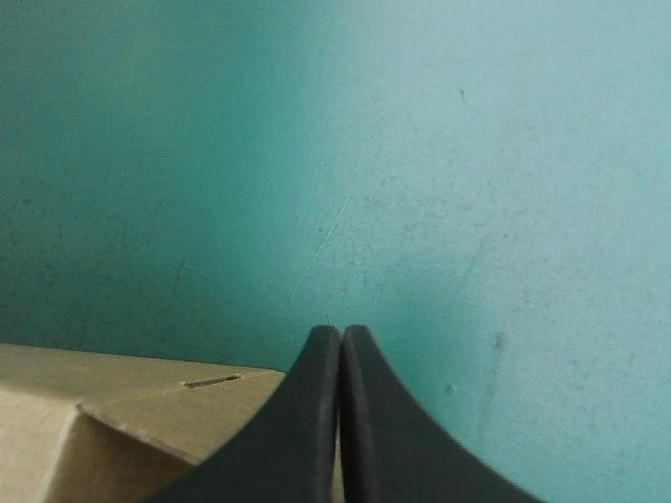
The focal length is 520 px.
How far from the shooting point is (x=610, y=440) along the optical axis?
27.2 centimetres

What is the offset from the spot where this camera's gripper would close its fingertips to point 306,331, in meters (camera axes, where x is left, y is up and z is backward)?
(0.018, -0.030, -0.183)

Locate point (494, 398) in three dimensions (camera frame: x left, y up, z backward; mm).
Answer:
(-87, -93, -283)

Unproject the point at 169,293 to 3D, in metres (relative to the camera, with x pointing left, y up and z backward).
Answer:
(0.102, -0.041, -0.321)

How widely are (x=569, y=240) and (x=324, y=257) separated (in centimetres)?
13.7

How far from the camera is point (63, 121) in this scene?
1.135 feet

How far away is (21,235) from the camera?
0.342 meters

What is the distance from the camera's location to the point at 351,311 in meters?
0.302

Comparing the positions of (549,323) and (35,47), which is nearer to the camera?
(549,323)

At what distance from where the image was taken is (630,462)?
269 mm

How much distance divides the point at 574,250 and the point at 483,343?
0.070m

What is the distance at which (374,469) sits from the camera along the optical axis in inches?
2.60

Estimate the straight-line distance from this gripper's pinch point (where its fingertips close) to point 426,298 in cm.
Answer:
18.1

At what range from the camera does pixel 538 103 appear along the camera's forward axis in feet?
0.973

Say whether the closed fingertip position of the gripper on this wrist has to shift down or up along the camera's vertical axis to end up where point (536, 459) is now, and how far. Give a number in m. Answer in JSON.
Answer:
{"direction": "down", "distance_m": 0.091}

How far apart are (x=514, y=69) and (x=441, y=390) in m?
0.187

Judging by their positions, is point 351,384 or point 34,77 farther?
point 34,77

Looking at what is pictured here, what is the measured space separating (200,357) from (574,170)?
24.2 centimetres

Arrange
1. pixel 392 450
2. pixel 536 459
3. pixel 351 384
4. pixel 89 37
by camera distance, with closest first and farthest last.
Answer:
pixel 392 450 < pixel 351 384 < pixel 536 459 < pixel 89 37

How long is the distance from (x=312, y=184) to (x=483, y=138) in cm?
10.3

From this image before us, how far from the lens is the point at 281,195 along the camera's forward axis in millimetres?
316

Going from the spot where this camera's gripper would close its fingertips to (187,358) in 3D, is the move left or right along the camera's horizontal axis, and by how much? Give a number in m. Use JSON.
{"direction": "left", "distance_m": 0.090}

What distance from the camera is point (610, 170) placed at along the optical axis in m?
0.286

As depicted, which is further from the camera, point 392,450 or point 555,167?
point 555,167

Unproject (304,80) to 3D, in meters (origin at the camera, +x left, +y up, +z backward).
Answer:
(0.018, 0.091, -0.322)

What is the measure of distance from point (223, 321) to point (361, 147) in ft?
0.439

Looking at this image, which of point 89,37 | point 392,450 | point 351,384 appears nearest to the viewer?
point 392,450
